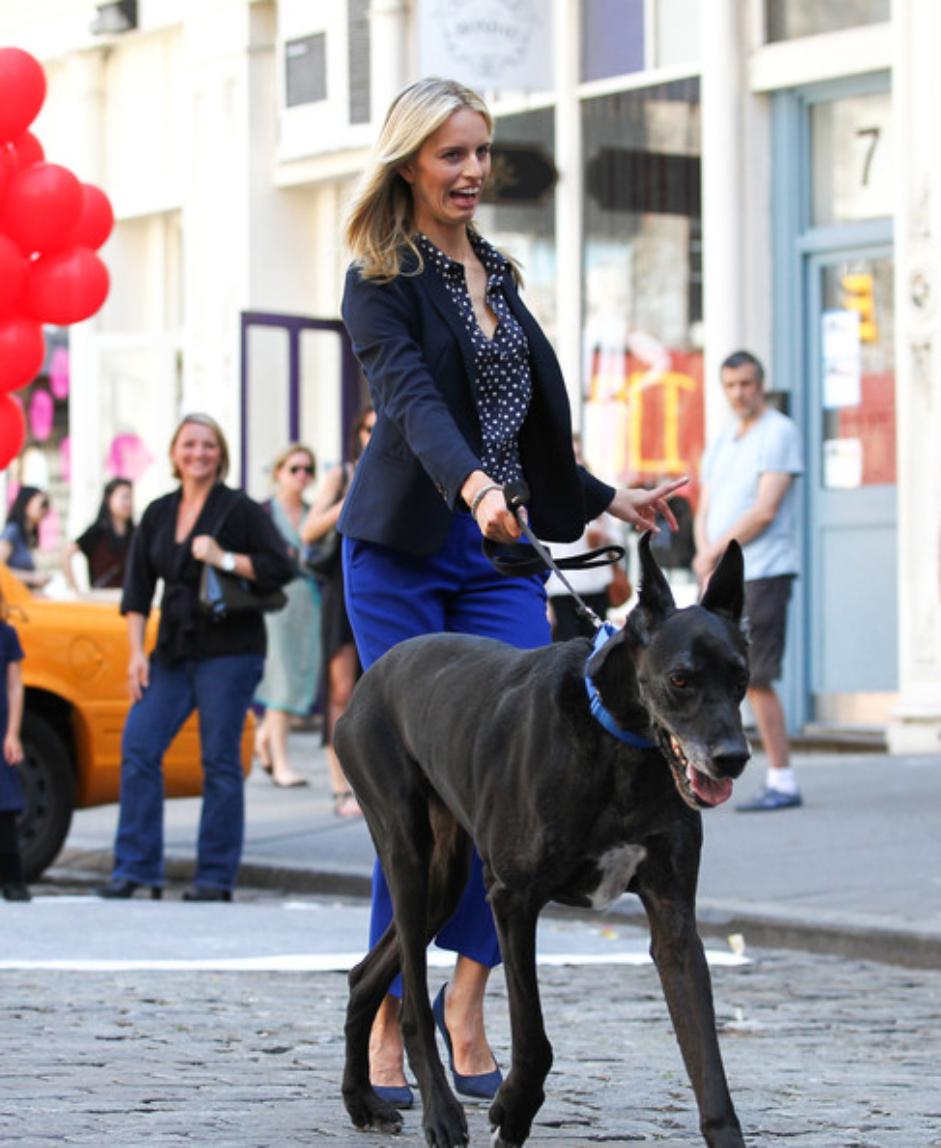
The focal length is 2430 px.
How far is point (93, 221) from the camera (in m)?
10.977
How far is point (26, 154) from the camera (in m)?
10.562
